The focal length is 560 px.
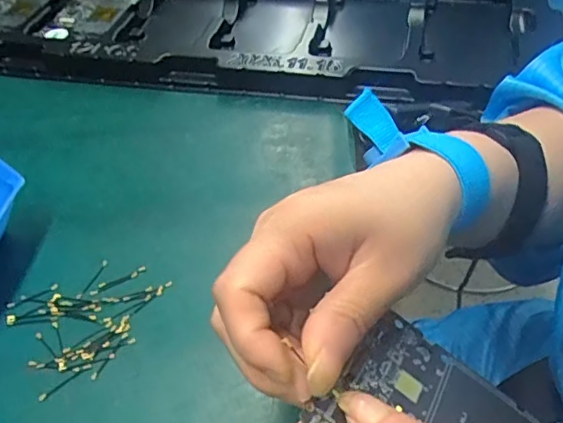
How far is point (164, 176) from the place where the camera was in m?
0.380

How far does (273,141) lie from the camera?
1.284ft

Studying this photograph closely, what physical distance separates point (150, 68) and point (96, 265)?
0.600ft

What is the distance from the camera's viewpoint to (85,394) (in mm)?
276

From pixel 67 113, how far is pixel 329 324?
31.9 cm

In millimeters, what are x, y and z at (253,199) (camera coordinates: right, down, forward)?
(-18, -8, 362)

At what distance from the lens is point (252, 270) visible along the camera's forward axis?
187mm

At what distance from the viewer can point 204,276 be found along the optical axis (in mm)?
322

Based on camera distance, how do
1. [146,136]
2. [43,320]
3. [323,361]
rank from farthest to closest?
[146,136] > [43,320] > [323,361]

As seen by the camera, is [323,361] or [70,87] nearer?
[323,361]

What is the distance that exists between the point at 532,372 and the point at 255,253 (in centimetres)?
18.7

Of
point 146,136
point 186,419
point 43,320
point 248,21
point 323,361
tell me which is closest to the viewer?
point 323,361

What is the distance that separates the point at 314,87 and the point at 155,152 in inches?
4.97

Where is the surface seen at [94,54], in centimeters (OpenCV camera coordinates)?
(-15.3, -12.9, 45.9)

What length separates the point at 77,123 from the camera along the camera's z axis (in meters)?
0.421

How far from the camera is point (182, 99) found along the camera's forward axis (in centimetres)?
43.5

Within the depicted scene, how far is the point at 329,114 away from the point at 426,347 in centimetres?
22.6

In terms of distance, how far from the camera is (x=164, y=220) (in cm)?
35.2

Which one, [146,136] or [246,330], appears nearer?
[246,330]

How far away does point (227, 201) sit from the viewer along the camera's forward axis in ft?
1.191

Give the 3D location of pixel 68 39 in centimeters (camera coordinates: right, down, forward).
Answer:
(-18.5, -15.0, 48.9)

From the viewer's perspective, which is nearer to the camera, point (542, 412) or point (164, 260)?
point (542, 412)

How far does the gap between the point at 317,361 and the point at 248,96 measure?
0.932 feet
